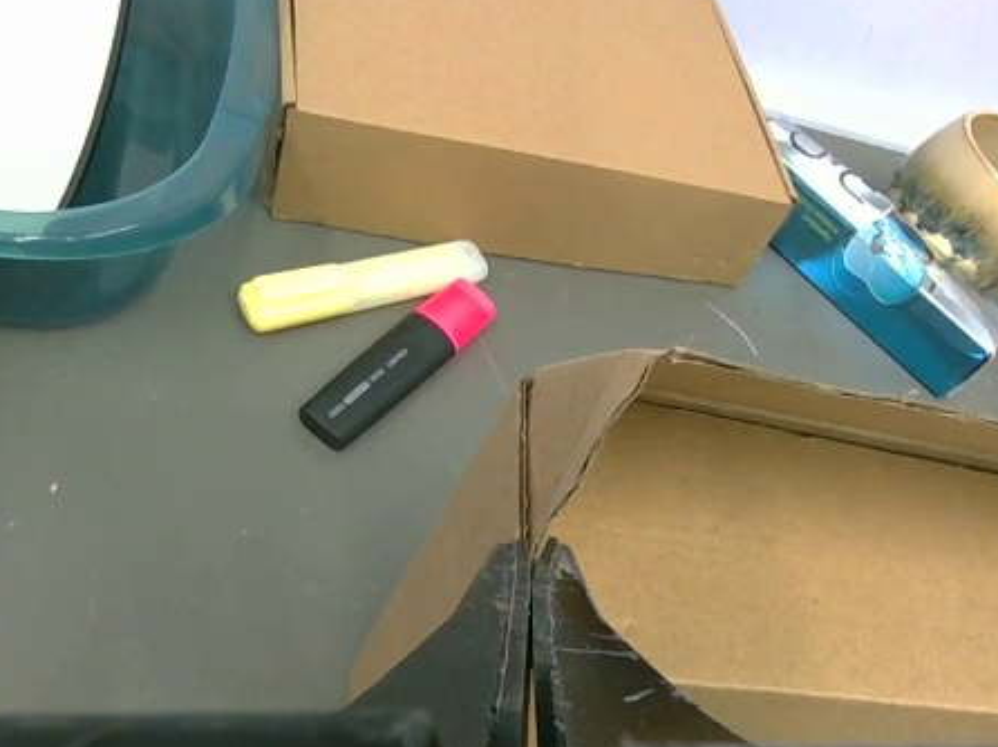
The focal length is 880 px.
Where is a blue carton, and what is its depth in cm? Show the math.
Position in the image: (844, 235)
Endpoints: (828, 298), (900, 219)
Size in the image = sqrt((900 - 828)^2 + (298 - 219)^2) = 107 px
Real size ≈ 6.0 cm
Distance from the camera = focal length * real size / size in the image = 880 * 6.0 / 107 = 49.3 cm
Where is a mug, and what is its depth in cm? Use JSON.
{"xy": [985, 186], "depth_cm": 49.1}
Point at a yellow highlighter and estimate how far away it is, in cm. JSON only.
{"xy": [283, 298], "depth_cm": 36.5}
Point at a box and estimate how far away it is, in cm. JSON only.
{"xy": [511, 95], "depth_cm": 41.3}
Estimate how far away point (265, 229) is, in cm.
40.0
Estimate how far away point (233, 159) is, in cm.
30.5
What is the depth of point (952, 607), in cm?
19.0
